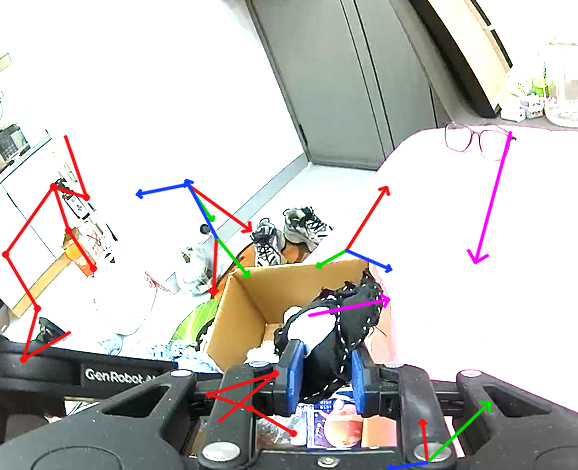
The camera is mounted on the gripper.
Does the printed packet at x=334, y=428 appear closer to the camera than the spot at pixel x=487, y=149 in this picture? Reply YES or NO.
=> YES
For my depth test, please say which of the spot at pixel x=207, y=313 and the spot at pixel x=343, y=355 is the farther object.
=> The spot at pixel x=207, y=313
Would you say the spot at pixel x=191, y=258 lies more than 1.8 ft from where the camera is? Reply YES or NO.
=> YES
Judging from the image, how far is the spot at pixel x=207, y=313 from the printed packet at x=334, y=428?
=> 3.4 ft
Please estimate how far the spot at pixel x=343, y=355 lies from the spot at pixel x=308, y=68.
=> 4.9 ft
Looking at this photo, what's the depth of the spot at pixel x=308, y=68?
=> 4.6 ft
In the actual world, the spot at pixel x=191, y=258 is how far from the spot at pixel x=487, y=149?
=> 3.3 ft
